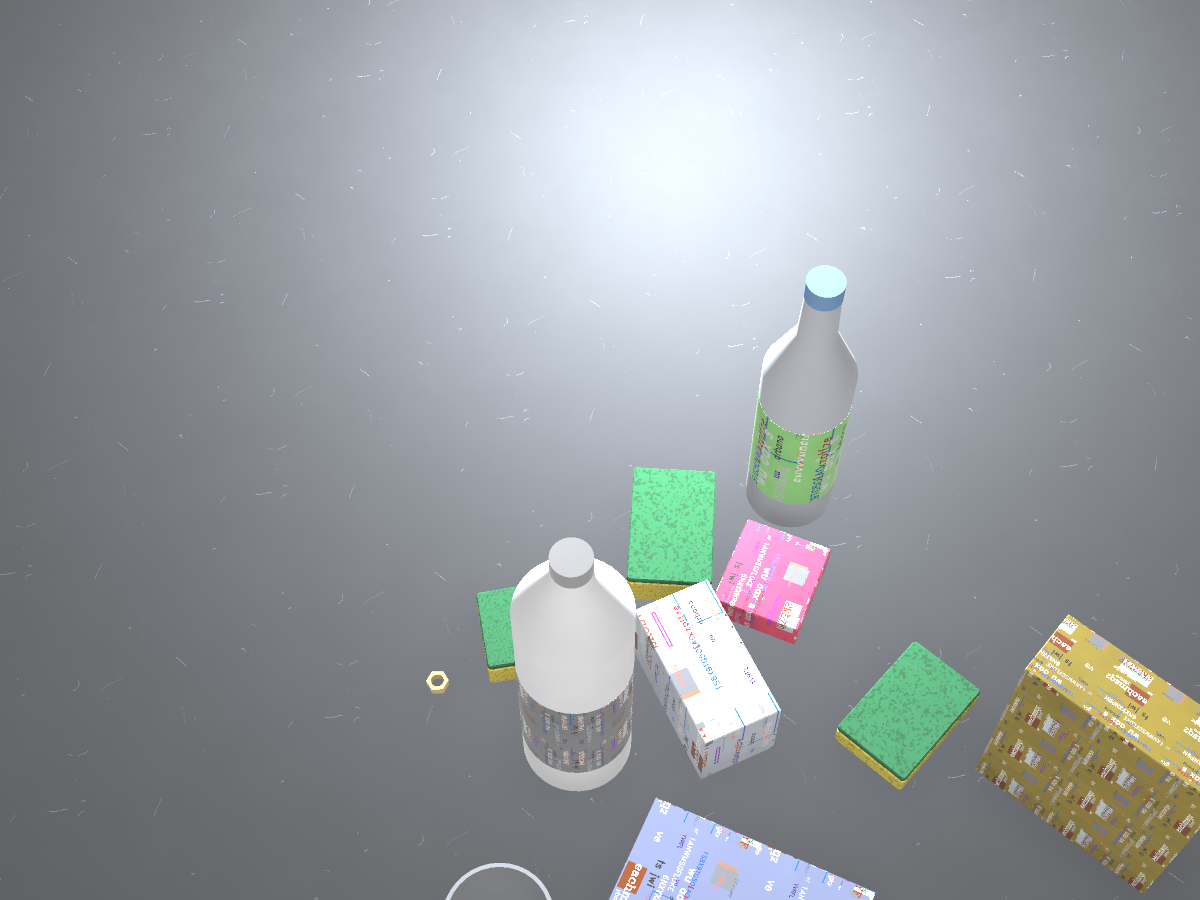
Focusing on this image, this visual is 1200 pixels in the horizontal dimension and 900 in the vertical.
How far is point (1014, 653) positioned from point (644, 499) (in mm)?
336

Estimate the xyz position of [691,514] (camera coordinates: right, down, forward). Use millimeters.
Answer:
(78, 55, 1459)

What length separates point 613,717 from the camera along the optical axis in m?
1.268

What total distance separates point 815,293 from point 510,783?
0.461 metres

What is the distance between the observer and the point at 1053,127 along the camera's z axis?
174.3 cm

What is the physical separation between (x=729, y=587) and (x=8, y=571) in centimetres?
61.9

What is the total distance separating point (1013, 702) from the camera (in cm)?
125.8

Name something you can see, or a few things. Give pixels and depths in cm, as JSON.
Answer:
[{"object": "bottle", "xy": [803, 409], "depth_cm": 133.8}]

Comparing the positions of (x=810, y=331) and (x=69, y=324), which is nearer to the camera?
(x=810, y=331)

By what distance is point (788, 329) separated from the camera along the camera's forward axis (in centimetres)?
160.9

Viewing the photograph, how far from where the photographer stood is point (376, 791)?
136.7 cm

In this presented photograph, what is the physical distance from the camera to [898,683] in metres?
1.389

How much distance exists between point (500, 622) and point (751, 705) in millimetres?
224

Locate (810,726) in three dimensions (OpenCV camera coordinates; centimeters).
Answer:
(17.2, 22.6, 139.6)

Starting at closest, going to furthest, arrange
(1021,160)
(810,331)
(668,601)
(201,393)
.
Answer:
(810,331) → (668,601) → (201,393) → (1021,160)

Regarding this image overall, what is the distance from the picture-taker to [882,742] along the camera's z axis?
1.362m

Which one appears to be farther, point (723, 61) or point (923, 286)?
point (723, 61)

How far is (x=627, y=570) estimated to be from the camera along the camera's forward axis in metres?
1.431
